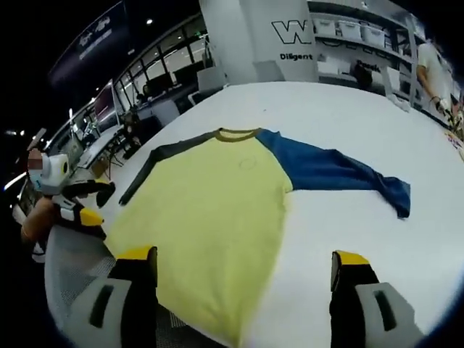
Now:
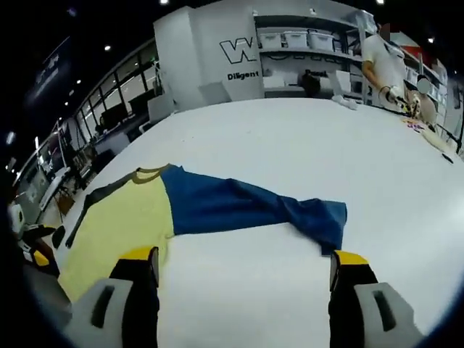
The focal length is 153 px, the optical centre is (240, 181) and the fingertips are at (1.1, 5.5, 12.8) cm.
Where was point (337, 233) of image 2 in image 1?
[409, 204]
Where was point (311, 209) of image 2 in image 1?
[391, 183]
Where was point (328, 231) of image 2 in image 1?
[404, 201]
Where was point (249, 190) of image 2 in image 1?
[352, 161]
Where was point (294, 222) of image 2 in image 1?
[382, 190]
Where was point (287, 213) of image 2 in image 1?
[380, 184]
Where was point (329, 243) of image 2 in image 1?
[404, 209]
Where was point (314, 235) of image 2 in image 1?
[395, 202]
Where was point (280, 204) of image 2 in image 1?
[375, 176]
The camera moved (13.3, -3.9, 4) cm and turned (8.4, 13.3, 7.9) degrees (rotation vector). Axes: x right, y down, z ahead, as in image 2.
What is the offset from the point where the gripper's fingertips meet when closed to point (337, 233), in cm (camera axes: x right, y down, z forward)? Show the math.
Same point in image 1: (409, 204)
Lens distortion: too large to triangulate
Depth ≈ 14.9 cm
Right of the camera ≈ 11.7 cm
Down from the camera ≈ 6.3 cm
Offset = (right, down, depth) - fingertips = (11.7, 6.3, 14.9) - (1.1, 5.5, 12.8) = (10.6, 0.8, 2.1) cm
Between the fingers? no
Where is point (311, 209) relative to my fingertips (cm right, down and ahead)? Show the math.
Same point in image 1: (391, 183)
Lens distortion: too large to triangulate
Depth ≈ 18.7 cm
Right of the camera ≈ 9.5 cm
Down from the camera ≈ 3.7 cm
Offset = (right, down, depth) - fingertips = (9.5, 3.7, 18.7) - (1.1, 5.5, 12.8) = (8.4, -1.8, 5.9) cm
Between the fingers? no
